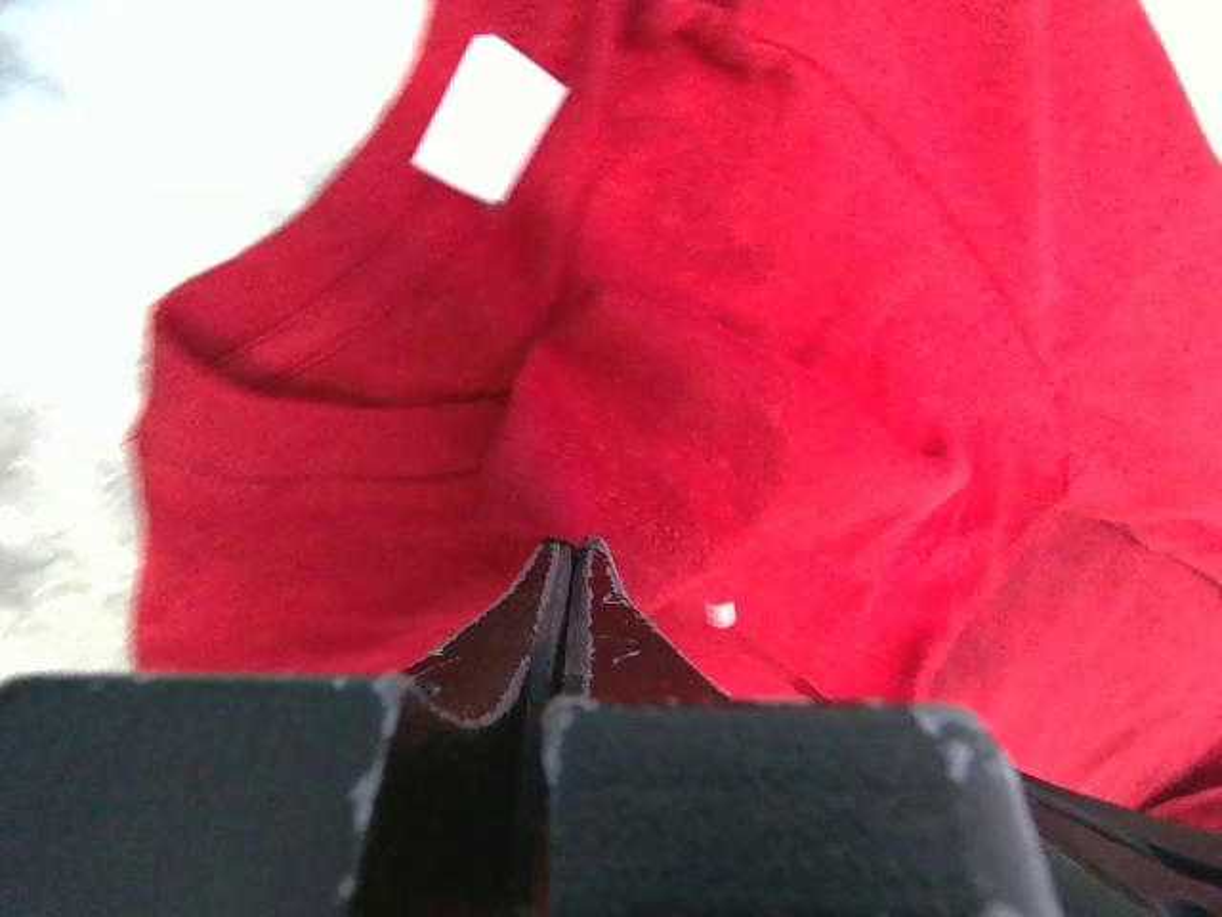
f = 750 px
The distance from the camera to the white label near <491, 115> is 14.5 cm.
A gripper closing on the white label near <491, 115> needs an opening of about 2.0 cm.
